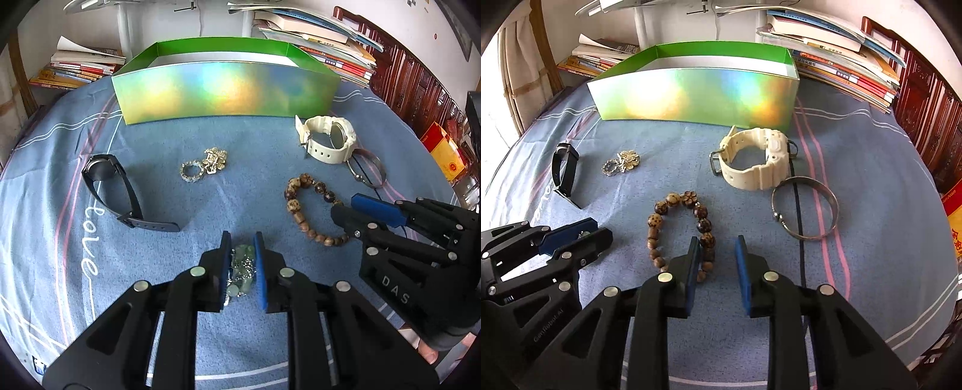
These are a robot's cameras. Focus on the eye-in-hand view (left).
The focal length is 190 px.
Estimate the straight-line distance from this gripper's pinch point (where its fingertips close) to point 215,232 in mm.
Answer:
18

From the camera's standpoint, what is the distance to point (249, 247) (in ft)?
0.416

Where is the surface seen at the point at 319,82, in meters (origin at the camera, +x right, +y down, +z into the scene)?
(0.094, -0.129, 0.179)

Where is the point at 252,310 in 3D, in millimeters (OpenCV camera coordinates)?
(8, 79, 102)

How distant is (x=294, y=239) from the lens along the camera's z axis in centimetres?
13.3

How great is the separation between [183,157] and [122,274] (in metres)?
0.119

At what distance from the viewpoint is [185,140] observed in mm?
186

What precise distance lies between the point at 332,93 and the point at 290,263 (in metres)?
0.208

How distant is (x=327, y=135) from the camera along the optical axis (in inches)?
8.45

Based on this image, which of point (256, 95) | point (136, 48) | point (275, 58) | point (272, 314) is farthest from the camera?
point (136, 48)

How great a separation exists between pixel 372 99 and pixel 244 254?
0.470 metres

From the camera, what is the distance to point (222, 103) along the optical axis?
197mm

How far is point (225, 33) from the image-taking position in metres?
0.413

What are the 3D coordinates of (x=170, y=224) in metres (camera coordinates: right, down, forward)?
(-0.048, 0.024, 0.122)

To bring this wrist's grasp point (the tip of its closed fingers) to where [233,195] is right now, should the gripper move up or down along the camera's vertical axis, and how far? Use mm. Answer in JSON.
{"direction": "up", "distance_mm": 30}

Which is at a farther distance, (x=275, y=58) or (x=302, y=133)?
(x=275, y=58)

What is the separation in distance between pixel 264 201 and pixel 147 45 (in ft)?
1.943

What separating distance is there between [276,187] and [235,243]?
0.201 feet

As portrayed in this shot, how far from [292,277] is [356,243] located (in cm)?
9.9

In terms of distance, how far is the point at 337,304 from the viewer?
5.4 cm

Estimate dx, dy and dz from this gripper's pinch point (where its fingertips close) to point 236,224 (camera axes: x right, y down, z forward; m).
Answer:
(-0.002, -0.009, 0.007)

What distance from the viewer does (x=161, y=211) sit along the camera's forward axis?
13.8 cm

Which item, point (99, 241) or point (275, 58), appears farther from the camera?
point (275, 58)

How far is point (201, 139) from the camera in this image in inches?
7.42

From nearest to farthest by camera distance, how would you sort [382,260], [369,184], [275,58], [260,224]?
[382,260] → [260,224] → [369,184] → [275,58]

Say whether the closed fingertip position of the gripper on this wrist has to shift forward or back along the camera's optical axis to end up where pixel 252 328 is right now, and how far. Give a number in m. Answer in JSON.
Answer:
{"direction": "back", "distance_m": 0.035}

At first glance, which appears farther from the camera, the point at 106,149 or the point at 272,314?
the point at 106,149
